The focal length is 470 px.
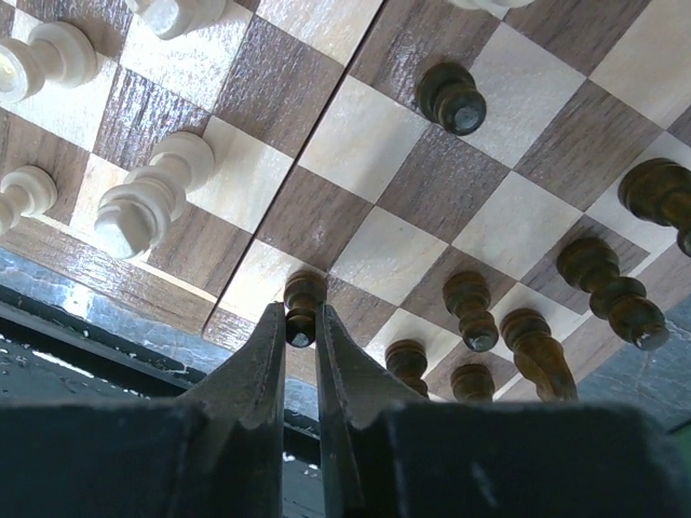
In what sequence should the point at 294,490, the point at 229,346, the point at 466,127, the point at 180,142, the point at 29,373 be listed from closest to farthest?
the point at 466,127 < the point at 180,142 < the point at 229,346 < the point at 29,373 < the point at 294,490

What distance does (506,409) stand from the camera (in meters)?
0.035

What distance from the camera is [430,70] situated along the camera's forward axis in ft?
0.424

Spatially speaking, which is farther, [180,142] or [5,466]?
[180,142]

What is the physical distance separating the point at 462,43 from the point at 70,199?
0.132m

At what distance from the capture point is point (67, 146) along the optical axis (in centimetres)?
14.1

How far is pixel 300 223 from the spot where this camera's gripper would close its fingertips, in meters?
0.031

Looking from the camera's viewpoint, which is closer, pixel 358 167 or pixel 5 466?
pixel 5 466

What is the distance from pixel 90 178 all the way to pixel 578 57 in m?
0.150

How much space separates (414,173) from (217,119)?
0.062m

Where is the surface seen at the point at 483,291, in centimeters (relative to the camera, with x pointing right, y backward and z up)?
(4.6, -16.2, -1.1)

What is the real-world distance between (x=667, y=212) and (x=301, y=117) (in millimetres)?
105

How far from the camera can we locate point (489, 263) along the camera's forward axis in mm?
165

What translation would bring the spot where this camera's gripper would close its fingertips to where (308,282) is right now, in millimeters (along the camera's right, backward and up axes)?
(1, -16, 10)

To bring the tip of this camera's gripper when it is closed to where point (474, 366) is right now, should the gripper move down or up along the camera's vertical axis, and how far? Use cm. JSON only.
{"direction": "down", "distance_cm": 2.5}

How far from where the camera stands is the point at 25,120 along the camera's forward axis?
137 mm

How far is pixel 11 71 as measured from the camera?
0.102 meters

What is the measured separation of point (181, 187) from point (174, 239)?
0.147 feet

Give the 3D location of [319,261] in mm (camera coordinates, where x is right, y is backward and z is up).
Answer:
(-10, -164, -1)

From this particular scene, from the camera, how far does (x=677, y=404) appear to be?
23.7 centimetres

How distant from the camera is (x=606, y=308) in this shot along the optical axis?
0.139 meters

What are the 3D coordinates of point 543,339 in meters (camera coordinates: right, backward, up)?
(0.066, -0.162, -0.027)

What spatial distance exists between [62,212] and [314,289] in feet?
0.301

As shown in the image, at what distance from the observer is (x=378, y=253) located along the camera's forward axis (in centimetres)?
16.2

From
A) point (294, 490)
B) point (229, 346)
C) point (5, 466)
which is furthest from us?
point (294, 490)

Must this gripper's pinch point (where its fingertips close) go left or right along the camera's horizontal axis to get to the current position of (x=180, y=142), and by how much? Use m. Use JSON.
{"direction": "left", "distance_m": 0.034}

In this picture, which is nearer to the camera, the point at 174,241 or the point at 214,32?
the point at 214,32
